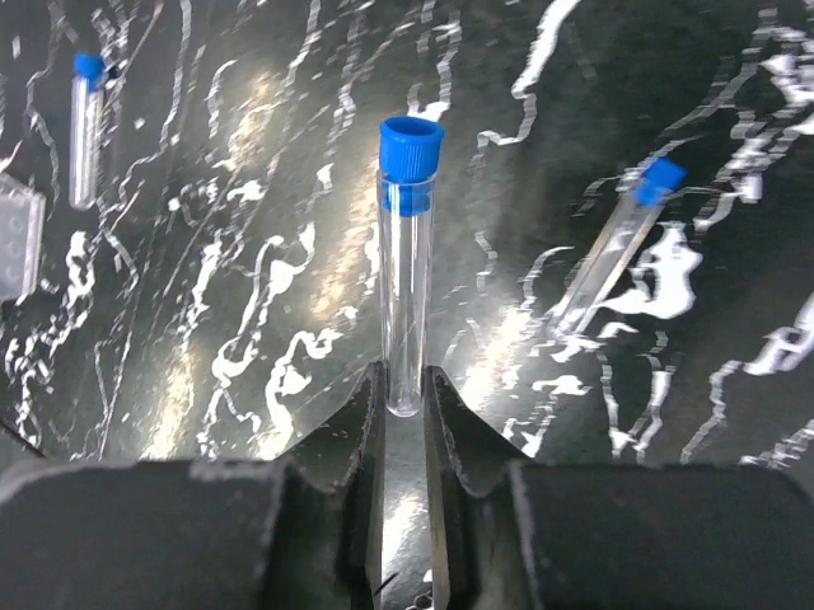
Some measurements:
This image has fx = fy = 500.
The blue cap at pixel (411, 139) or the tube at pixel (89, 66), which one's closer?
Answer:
It looks like the blue cap is nearer.
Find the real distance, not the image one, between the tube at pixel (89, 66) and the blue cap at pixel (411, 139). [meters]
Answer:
roughly 0.27 m
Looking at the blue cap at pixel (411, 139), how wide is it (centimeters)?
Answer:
1 cm
